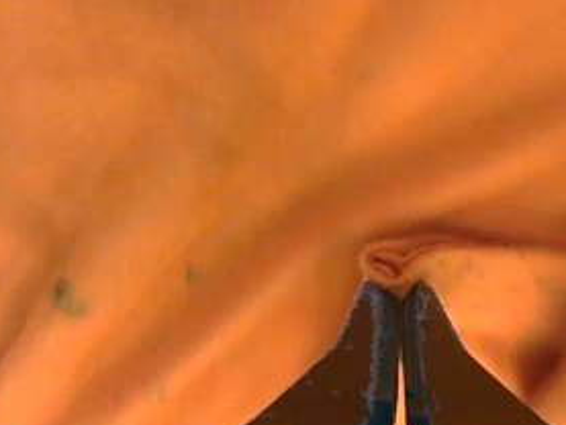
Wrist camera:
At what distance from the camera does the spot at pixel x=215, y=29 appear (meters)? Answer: Its depth is about 0.149 m.
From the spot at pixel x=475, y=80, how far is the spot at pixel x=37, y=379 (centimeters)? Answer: Straight line: 11.5 cm.
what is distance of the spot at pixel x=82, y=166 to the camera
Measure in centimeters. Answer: It's about 16.6 cm away.
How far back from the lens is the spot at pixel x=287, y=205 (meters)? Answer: That's 0.159 m.
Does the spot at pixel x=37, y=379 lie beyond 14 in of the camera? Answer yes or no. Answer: No
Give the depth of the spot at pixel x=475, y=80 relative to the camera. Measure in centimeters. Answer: 14.5 cm.
